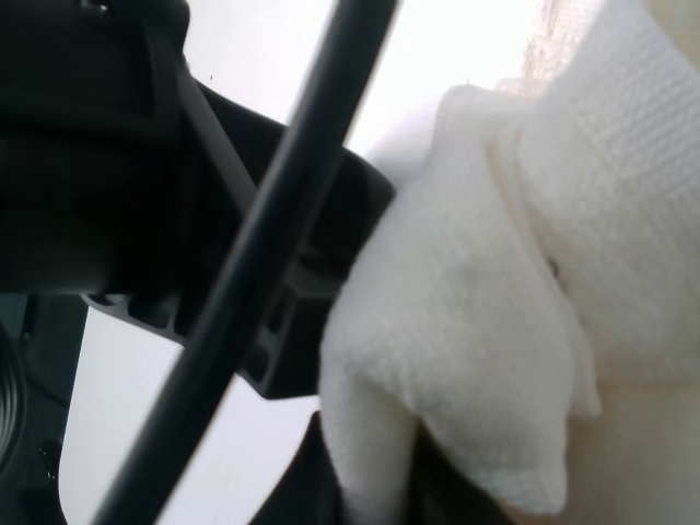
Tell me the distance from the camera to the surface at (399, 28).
roughly 8.5 inches

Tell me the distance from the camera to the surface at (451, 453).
roughly 3.3 inches

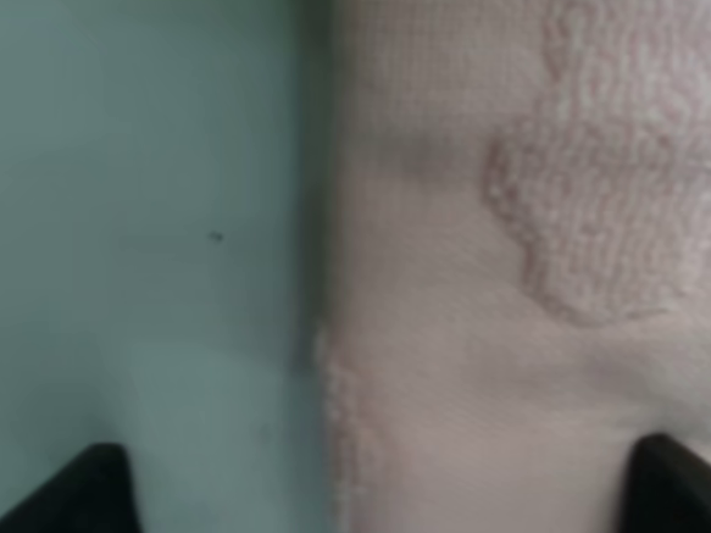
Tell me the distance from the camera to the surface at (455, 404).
roughly 4.2 inches

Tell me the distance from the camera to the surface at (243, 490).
roughly 5.0 inches

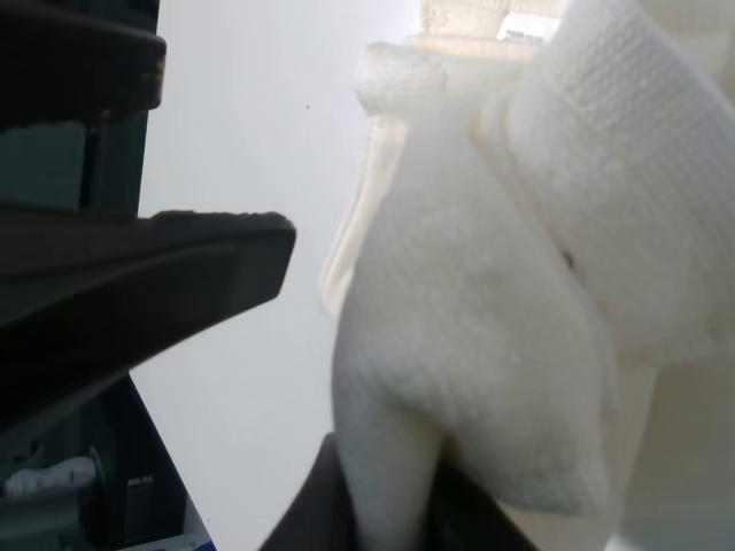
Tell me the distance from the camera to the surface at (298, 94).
roughly 11.9 inches

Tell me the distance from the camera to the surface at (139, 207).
roughly 19.6 inches

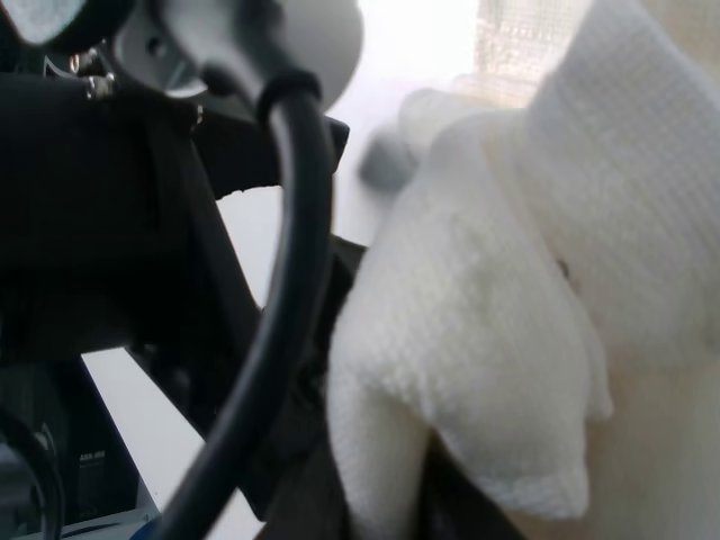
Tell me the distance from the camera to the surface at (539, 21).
roughly 6.8 inches

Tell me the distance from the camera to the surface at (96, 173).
roughly 5.4 inches

